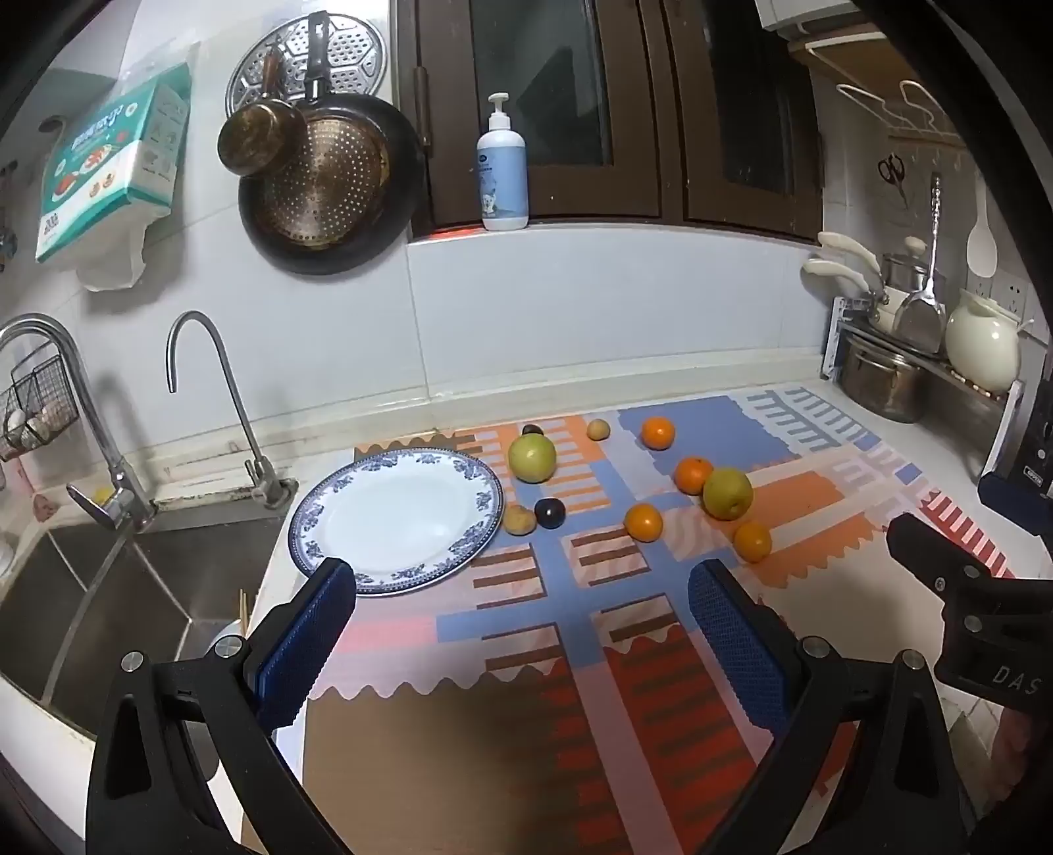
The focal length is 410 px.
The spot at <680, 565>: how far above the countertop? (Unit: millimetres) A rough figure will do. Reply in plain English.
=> It's 0 millimeters up.
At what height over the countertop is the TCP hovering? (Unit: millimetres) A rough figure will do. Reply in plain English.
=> The drop is 151 millimeters.
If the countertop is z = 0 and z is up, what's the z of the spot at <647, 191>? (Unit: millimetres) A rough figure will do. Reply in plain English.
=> Its height is 301 millimeters.
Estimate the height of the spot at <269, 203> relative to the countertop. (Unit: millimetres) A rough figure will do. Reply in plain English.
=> Its height is 329 millimeters.
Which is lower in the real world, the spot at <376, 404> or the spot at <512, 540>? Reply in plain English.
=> It's the spot at <512, 540>.
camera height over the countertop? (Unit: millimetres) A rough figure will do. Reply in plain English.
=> The camera is at 249 millimeters.
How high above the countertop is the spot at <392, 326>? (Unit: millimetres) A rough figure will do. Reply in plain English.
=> Its height is 144 millimeters.
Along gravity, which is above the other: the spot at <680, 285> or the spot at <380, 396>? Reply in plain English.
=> It's the spot at <680, 285>.
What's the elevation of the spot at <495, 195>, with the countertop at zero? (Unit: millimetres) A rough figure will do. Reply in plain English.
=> Its height is 290 millimeters.
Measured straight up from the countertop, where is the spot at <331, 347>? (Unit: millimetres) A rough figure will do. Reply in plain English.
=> Its height is 134 millimeters.
